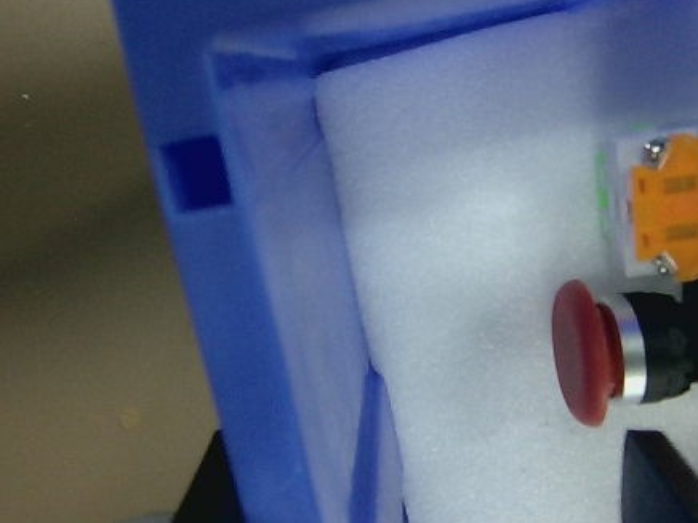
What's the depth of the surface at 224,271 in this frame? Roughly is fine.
11 cm
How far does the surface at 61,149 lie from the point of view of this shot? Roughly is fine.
25 cm
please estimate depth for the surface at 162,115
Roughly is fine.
10 cm
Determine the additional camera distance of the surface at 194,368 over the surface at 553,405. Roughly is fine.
4 cm
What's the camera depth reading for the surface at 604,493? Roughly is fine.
23 cm
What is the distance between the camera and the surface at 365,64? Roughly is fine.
20 cm
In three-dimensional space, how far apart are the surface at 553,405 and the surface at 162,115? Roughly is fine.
16 cm
